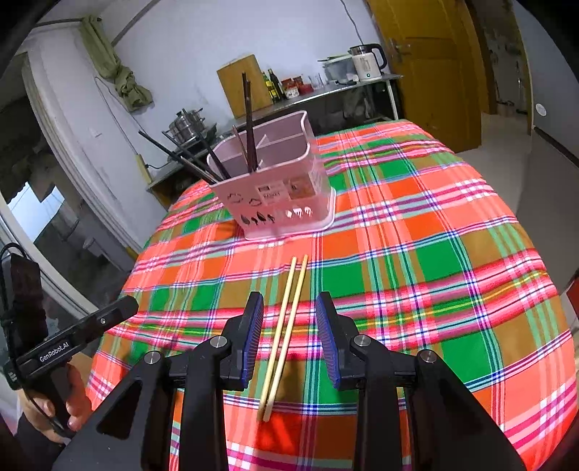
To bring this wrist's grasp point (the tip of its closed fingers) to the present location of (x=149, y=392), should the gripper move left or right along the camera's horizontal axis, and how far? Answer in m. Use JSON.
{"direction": "left", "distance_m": 0.044}

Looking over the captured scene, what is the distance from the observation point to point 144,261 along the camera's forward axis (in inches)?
18.07

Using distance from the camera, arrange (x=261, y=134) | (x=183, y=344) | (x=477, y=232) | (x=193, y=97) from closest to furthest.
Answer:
(x=477, y=232) → (x=183, y=344) → (x=261, y=134) → (x=193, y=97)

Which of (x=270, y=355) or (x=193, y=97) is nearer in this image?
(x=270, y=355)

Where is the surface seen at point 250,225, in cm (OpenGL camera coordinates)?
(-5.6, 2.7, -33.6)

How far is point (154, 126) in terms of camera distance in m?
1.448

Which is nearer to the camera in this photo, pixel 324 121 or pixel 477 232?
pixel 477 232

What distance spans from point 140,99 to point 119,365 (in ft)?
6.141

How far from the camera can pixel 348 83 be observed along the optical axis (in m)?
1.058

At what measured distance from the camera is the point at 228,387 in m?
0.060

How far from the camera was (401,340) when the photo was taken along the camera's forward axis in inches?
6.46

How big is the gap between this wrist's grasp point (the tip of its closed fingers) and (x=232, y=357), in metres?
0.062

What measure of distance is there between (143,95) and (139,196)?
0.885 meters

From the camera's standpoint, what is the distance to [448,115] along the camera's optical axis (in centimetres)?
114.7

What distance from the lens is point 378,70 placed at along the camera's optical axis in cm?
93.3

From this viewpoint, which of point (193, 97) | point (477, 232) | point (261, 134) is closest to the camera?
point (477, 232)

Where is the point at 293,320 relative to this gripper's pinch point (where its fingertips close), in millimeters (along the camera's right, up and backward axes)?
(5, -43, -92)

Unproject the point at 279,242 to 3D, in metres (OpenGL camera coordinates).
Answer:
(-0.012, 0.000, -0.319)

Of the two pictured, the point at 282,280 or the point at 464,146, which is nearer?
the point at 282,280

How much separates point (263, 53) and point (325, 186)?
158.0 cm

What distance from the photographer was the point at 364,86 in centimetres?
124.2

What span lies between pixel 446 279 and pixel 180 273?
394 millimetres

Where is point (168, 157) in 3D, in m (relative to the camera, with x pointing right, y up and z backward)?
(-1.038, 0.740, -1.628)

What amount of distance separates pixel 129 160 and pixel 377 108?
184.1 cm

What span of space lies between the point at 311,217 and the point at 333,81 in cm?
147.3

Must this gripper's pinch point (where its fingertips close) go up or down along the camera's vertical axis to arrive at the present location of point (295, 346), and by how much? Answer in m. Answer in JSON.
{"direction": "down", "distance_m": 0.065}

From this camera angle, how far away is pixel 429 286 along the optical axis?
18.3cm
